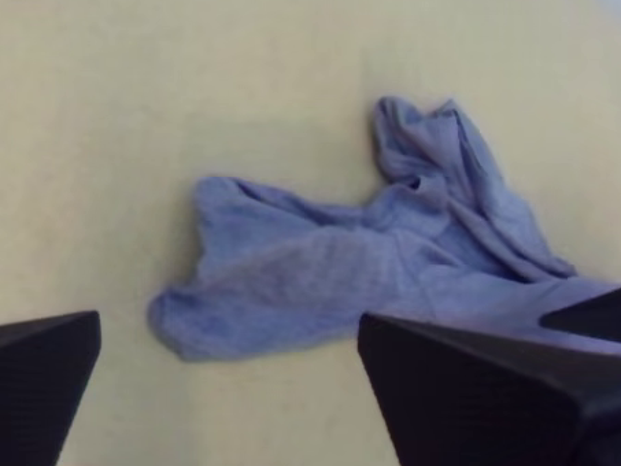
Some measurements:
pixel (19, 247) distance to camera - 25.9 centimeters
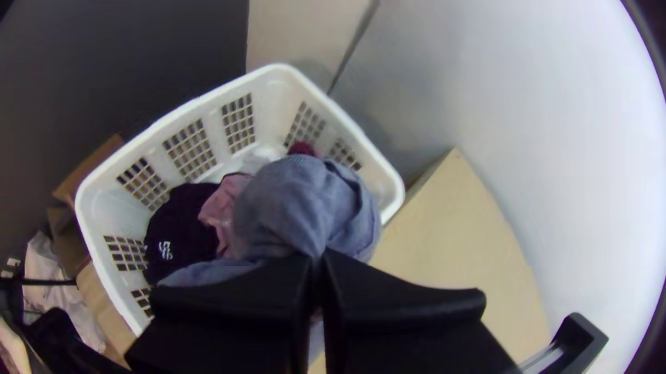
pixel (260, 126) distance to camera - 60.3 centimeters
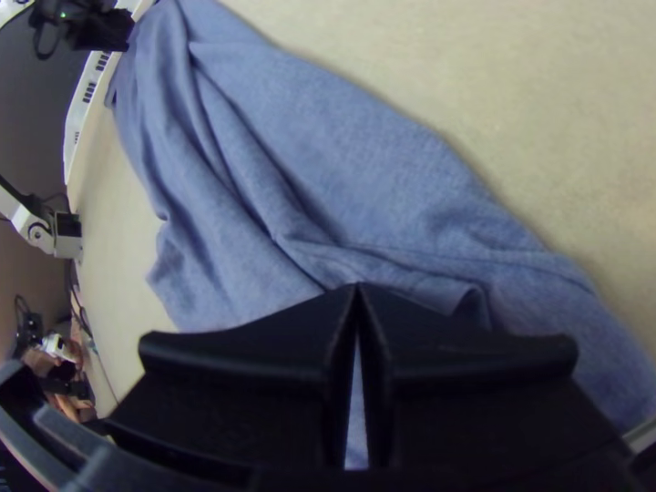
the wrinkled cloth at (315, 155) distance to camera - 13.5 centimeters
